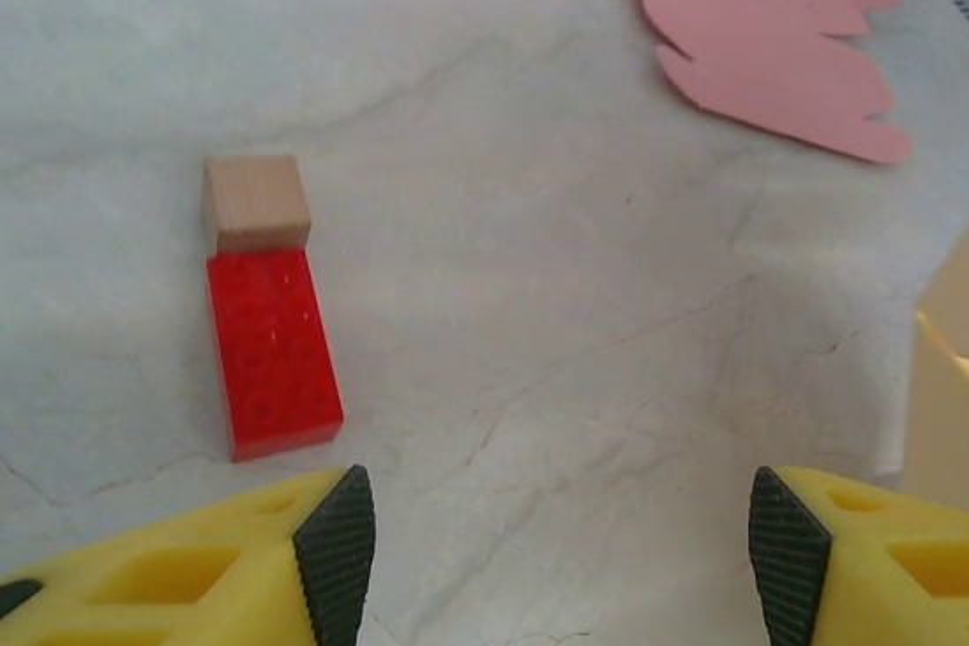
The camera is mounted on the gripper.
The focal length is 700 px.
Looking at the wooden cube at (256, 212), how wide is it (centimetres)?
Roughly 3.2cm.
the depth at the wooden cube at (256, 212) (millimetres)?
226mm, roughly.
